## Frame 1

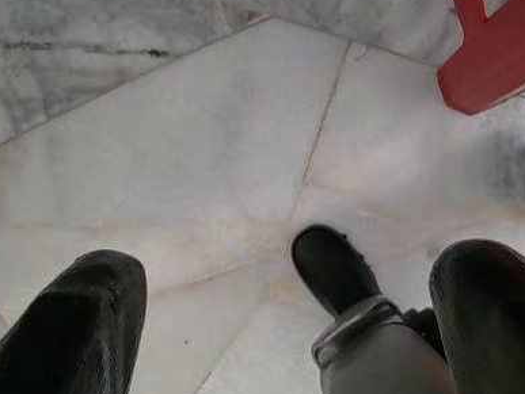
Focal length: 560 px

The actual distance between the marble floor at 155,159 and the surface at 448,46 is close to 359 mm.
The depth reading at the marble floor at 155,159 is 666 mm.
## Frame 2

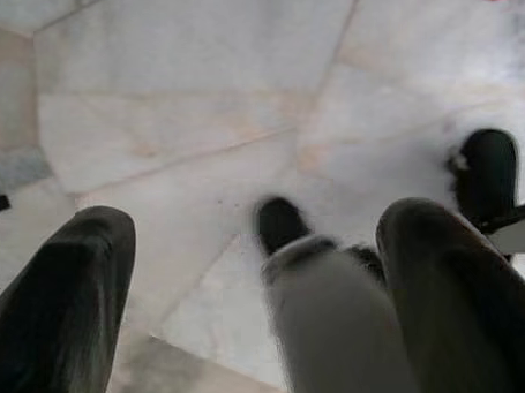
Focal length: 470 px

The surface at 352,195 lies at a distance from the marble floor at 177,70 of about 295 mm.
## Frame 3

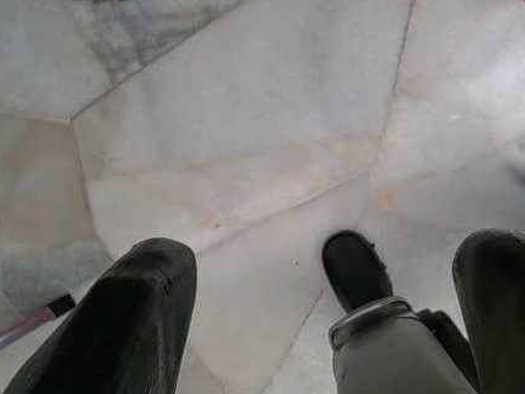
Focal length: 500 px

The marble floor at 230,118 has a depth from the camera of 650 mm.
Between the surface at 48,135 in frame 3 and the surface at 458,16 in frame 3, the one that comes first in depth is the surface at 458,16 in frame 3.
